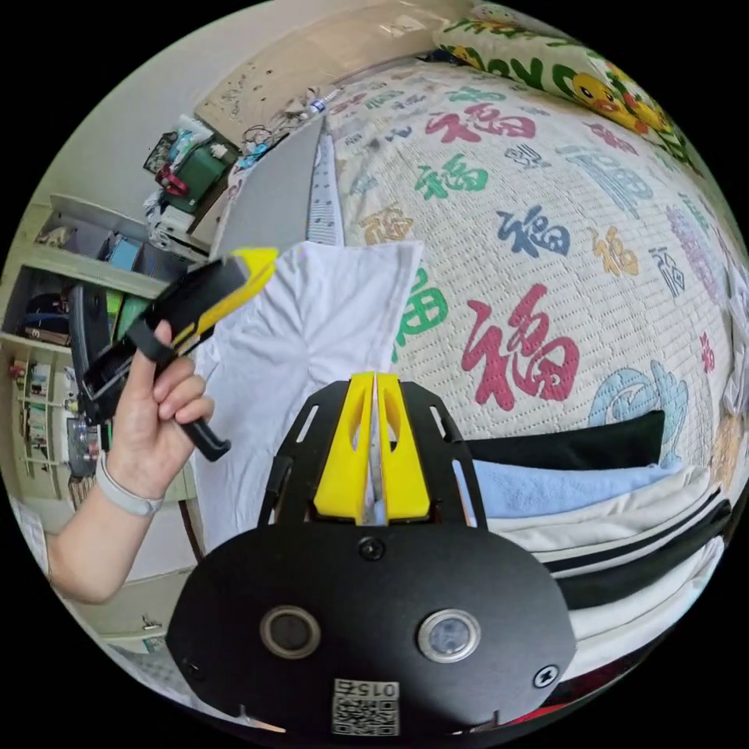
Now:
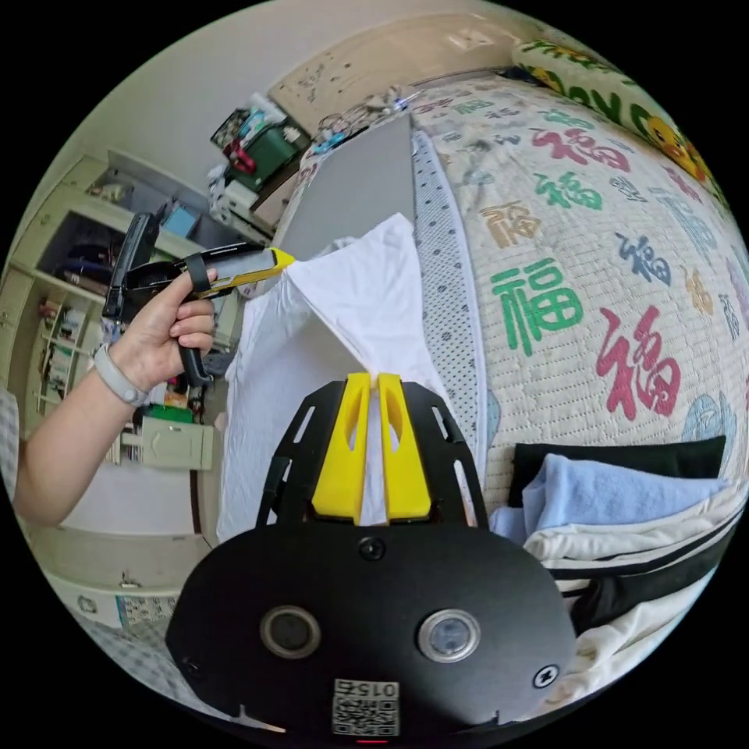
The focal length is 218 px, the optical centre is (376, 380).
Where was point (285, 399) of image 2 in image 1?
[227, 423]
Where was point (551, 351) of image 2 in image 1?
[415, 354]
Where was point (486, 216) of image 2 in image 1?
[364, 227]
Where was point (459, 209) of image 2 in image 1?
[343, 223]
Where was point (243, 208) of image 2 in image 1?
[180, 232]
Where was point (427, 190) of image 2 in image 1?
[318, 207]
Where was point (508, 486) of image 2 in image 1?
hidden
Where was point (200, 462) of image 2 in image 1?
[186, 491]
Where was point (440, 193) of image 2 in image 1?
[329, 208]
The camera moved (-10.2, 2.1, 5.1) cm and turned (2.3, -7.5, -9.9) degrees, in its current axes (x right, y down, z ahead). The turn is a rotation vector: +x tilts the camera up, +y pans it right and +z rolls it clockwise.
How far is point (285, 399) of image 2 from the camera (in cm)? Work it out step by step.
Same point in image 1: (227, 423)
Lens distortion: too large to triangulate
Estimated depth: about 36.2 cm
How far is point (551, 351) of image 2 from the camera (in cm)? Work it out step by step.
Same point in image 1: (415, 354)
Lens distortion: too large to triangulate
Estimated depth: about 18.0 cm
